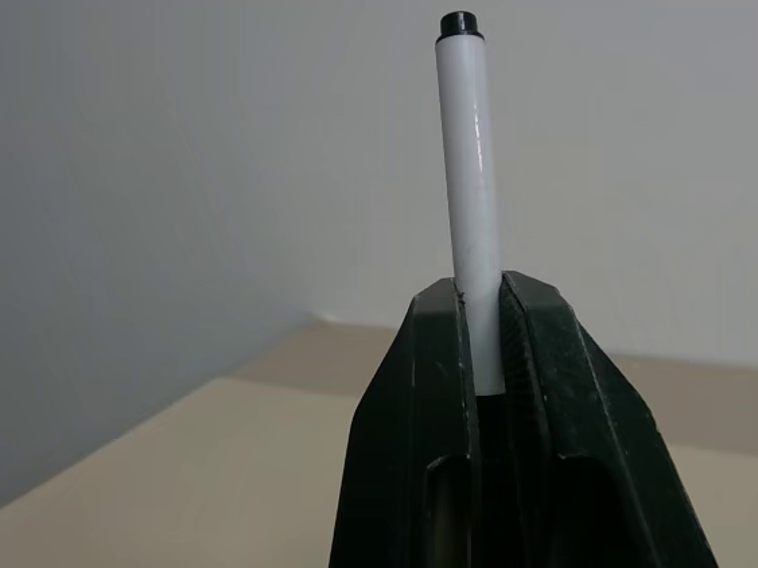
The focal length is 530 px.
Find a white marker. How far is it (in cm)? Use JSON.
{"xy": [462, 77], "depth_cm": 9.1}
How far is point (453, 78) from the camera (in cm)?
9.2
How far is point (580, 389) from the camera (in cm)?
6.2
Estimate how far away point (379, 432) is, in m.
0.062
